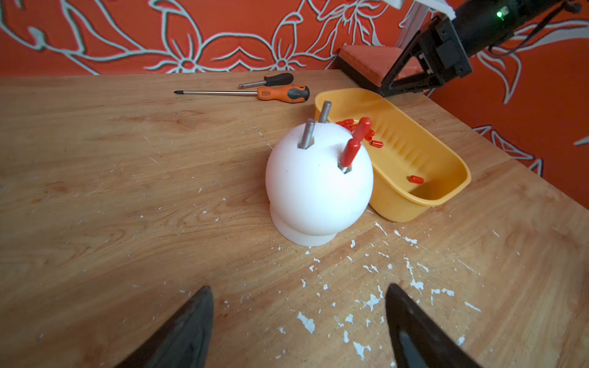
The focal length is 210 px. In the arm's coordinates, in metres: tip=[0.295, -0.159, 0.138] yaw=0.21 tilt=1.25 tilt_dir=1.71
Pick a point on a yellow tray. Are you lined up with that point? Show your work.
Yellow tray: pixel (414, 154)
Spot straight below the gripper: (270, 341)
Gap right in the picture ≈ 0.236 m
Gap up in the picture ≈ 0.265 m
Picture right, in the arm's axes = (cos(yaw), sin(yaw)) = (cos(0.21), sin(0.21)) = (0.978, 0.208)
Picture up, in the arm's axes = (-sin(yaw), cos(yaw)) = (-0.208, 0.978)
Move = gap right · picture right + gap up · picture up = 0.236 · (0.978, 0.208) + 0.265 · (-0.208, 0.978) = (0.176, 0.308) m
Target = tip + move = (0.295, -0.159) + (0.176, 0.308) = (0.471, 0.149) m
Distance to move = √(0.176² + 0.308²) = 0.355 m
Lined up (within 0.02 m)? 0.355 ≥ 0.02, so no
